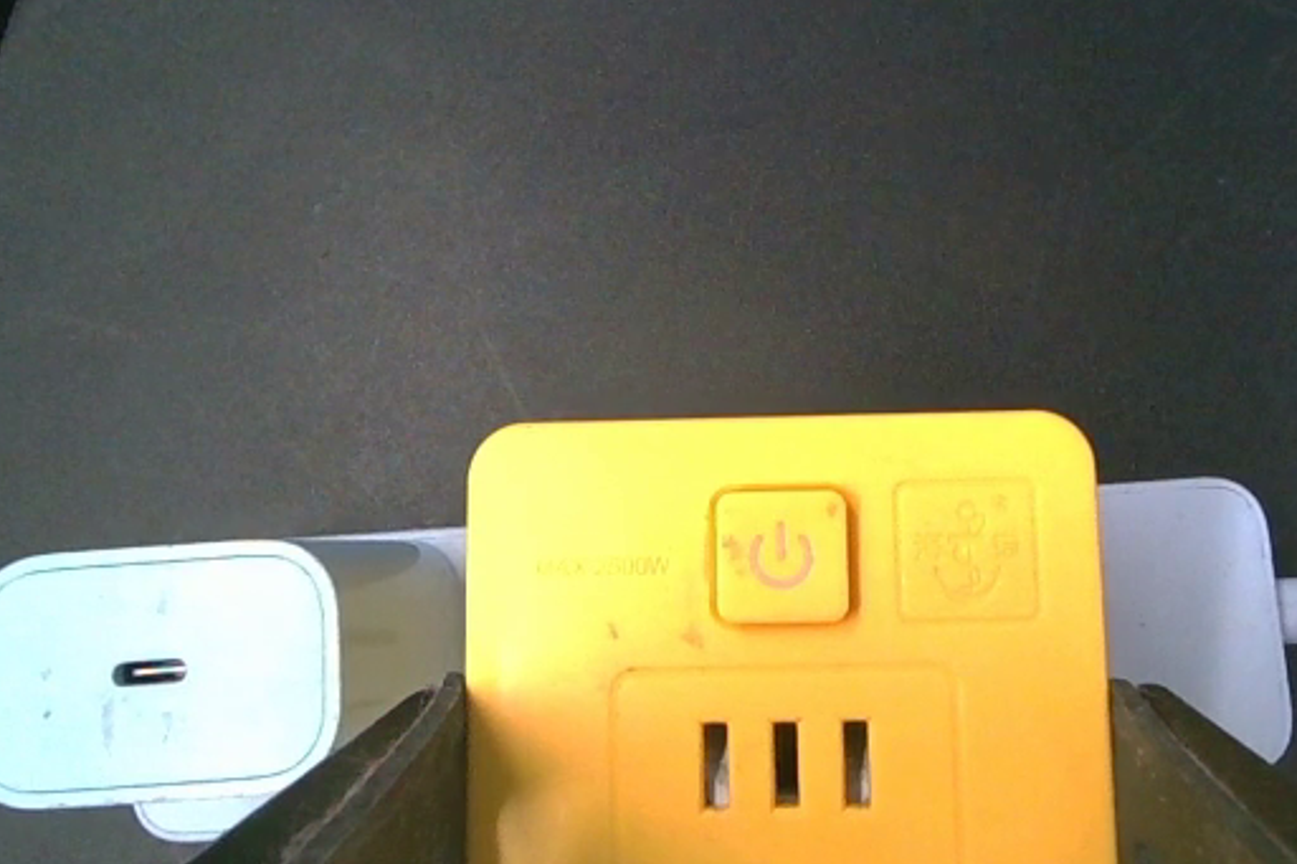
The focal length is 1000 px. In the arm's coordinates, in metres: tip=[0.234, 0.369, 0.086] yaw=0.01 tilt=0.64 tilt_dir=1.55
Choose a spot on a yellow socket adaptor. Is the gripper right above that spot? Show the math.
Yellow socket adaptor: pixel (784, 624)
Where the gripper would land: (788, 741)
Gap right in the image ~ 0.000 m
Gap up in the image ~ 0.012 m
Image right, in the arm's axes = (cos(yaw), sin(yaw)) = (cos(0.01), sin(0.01)) = (1.000, 0.010)
Image up, in the arm's axes = (-sin(yaw), cos(yaw)) = (-0.010, 1.000)
Move = gap right * image right + gap up * image up = 0.000 * (1.000, 0.010) + 0.012 * (-0.010, 1.000) = (0.000, 0.012) m
Goal = tip + move = (0.234, 0.369) + (0.000, 0.012) = (0.234, 0.381) m
Distance to move = sqrt(0.000**2 + 0.012**2) = 0.012 m
Lined up (within 0.02 m)? 0.012 < 0.02, so yes
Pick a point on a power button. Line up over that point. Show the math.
Power button: pixel (784, 553)
Where the gripper would land: (788, 741)
Gap right in the image ~ 0.000 m
Gap up in the image ~ 0.018 m
Image right, in the arm's axes = (cos(yaw), sin(yaw)) = (cos(0.01), sin(0.01)) = (1.000, 0.010)
Image up, in the arm's axes = (-sin(yaw), cos(yaw)) = (-0.010, 1.000)
Move = gap right * image right + gap up * image up = 0.000 * (1.000, 0.010) + 0.018 * (-0.010, 1.000) = (0.000, 0.018) m
Goal = tip + move = (0.234, 0.369) + (0.000, 0.018) = (0.234, 0.387) m
Distance to move = sqrt(0.000**2 + 0.018**2) = 0.018 m
Lined up before the move (within 0.02 m)? 0.018 < 0.02, so yes
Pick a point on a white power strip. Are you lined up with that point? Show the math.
White power strip: pixel (1199, 596)
Where the gripper would land: (788, 741)
Gap right in the image ~ 0.064 m
Gap up in the image ~ 0.013 m
Image right, in the arm's axes = (cos(yaw), sin(yaw)) = (cos(0.01), sin(0.01)) = (1.000, 0.010)
Image up, in the arm's axes = (-sin(yaw), cos(yaw)) = (-0.010, 1.000)
Move = gap right * image right + gap up * image up = 0.064 * (1.000, 0.010) + 0.013 * (-0.010, 1.000) = (0.064, 0.014) m
Goal = tip + move = (0.234, 0.369) + (0.064, 0.014) = (0.298, 0.383) m
Distance to move = sqrt(0.064**2 + 0.014**2) = 0.066 m
Lined up (within 0.02 m)? 0.066 >= 0.02, so no
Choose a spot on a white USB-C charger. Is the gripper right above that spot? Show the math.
White USB-C charger: pixel (145, 700)
Where the gripper would land: (788, 741)
Gap right in the image ~ -0.071 m
Gap up in the image ~ 0.003 m
Image right, in the arm's axes = (cos(yaw), sin(yaw)) = (cos(0.01), sin(0.01)) = (1.000, 0.010)
Image up, in the arm's axes = (-sin(yaw), cos(yaw)) = (-0.010, 1.000)
Move = gap right * image right + gap up * image up = -0.071 * (1.000, 0.010) + 0.003 * (-0.010, 1.000) = (-0.071, 0.002) m
Goal = tip + move = (0.234, 0.369) + (-0.071, 0.002) = (0.163, 0.371) m
Distance to move = sqrt((-0.071)**2 + 0.002**2) = 0.071 m
Lined up (within 0.02 m)? 0.071 >= 0.02, so no
